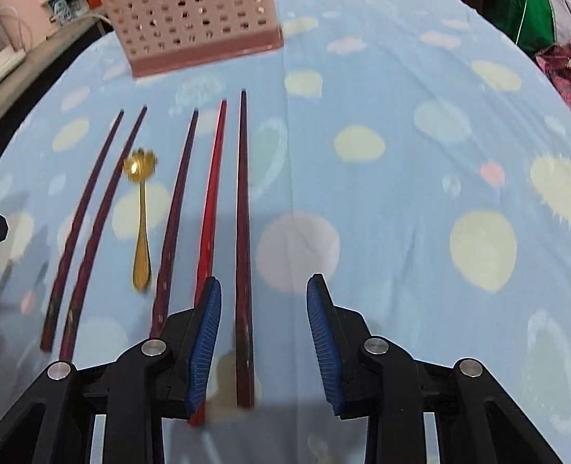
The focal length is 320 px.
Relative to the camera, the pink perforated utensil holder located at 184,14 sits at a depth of 26.3 cm.
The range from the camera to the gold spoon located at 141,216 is 20.3 cm.
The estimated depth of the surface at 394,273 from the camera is 15.7 cm.
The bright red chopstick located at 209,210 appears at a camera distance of 19.6 cm.
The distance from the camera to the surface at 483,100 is 21.4 cm.
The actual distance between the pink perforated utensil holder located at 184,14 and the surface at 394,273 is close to 31.0 cm.
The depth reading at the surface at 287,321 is 15.4 cm.
